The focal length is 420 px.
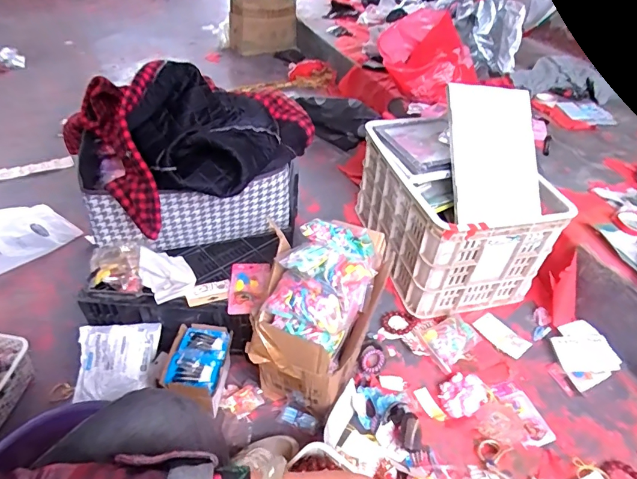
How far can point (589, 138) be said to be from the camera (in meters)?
1.470

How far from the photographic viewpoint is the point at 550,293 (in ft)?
3.613

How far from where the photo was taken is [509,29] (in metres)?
1.793

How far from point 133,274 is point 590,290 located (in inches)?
41.70

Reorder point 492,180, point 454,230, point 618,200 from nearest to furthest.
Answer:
point 454,230, point 492,180, point 618,200

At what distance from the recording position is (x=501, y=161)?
1009mm

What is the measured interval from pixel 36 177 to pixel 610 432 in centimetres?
187.6

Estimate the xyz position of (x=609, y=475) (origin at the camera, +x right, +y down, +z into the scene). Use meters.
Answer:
(0.573, 0.464, 0.821)

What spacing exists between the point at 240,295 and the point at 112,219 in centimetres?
29.1

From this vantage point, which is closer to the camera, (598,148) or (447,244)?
(447,244)

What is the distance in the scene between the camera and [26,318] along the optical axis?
983 mm

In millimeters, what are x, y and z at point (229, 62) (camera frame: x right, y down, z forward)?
(-472, -936, 2202)

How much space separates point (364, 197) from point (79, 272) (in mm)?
855

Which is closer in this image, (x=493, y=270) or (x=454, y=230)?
(x=454, y=230)

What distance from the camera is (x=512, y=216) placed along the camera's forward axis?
0.933 metres

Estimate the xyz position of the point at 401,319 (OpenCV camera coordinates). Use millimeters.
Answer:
(210, 202, 1050)

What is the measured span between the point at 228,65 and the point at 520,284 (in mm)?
1866

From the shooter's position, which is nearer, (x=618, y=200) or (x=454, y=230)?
(x=454, y=230)

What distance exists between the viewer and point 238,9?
2.102 metres

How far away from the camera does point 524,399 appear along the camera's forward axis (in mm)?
928

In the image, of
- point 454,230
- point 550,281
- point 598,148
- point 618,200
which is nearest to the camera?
point 454,230

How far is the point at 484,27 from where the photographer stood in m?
1.745

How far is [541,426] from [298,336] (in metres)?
0.583
